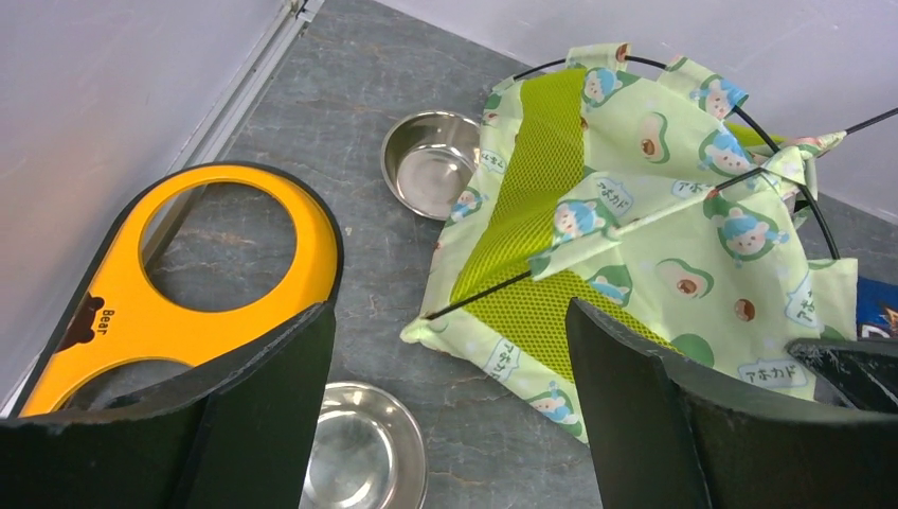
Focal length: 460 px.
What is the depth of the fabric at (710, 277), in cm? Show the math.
Physical span ≈ 31.4 cm
Opposite edges: (468, 188), (853, 330)
Span in the image = √((853 - 468)² + (330 - 188)²) = 410 px
Distance = focal length · physical span / span in the image = 460 · 31.4 / 410 = 35.2 cm
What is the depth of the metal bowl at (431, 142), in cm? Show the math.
Physical span ≈ 12.1 cm
Opposite edges: (403, 203), (452, 113)
Span in the image = √((452 - 403)² + (203 - 113)²) = 102 px
Distance = focal length · physical span / span in the image = 460 · 12.1 / 102 = 54.6 cm
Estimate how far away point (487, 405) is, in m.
0.449
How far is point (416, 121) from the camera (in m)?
0.512
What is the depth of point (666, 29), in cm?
54.7
